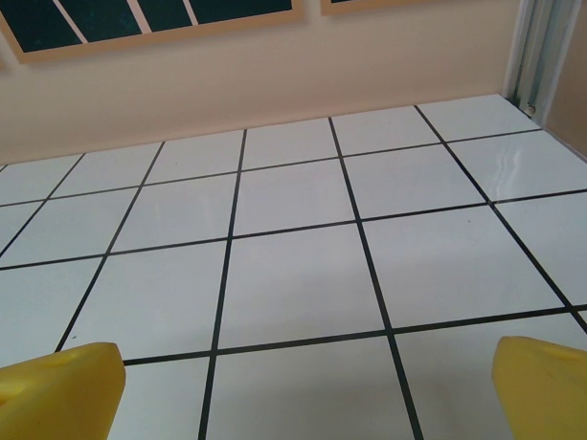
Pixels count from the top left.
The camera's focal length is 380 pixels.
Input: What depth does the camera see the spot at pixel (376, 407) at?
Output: about 7.1 in
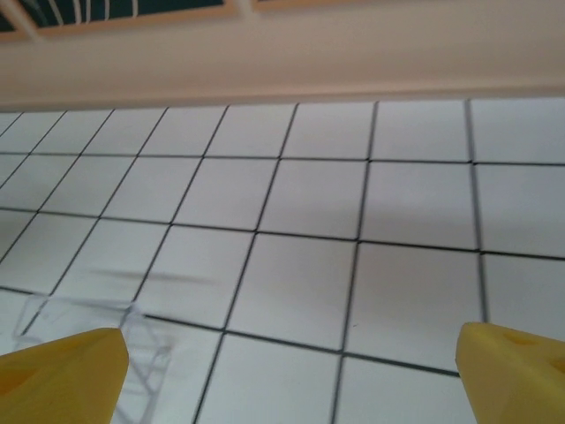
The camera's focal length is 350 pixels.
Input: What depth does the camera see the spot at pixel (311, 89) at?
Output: about 18.2 in
